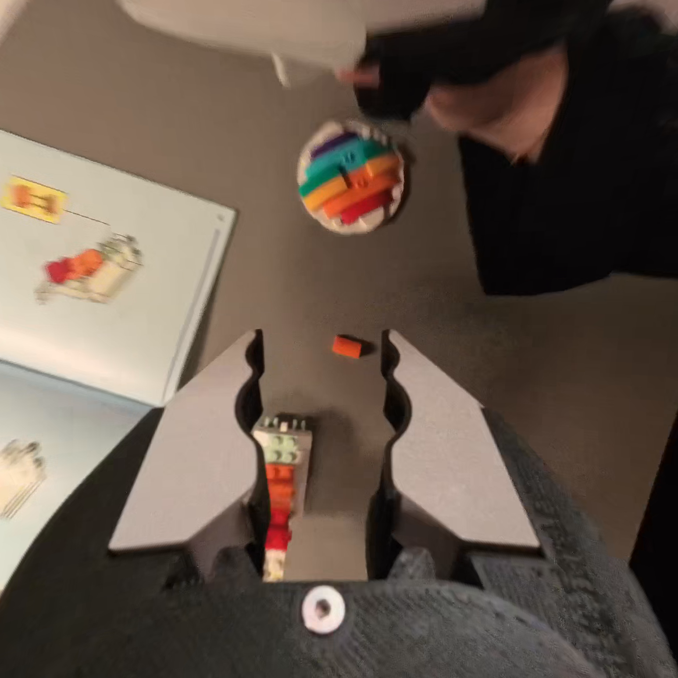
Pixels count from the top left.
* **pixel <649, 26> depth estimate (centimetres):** 18
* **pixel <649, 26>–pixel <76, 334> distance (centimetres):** 33
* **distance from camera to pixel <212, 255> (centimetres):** 21
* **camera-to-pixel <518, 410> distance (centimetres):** 22
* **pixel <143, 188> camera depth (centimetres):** 21
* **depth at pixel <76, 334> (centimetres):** 20
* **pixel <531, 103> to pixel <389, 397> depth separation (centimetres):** 8
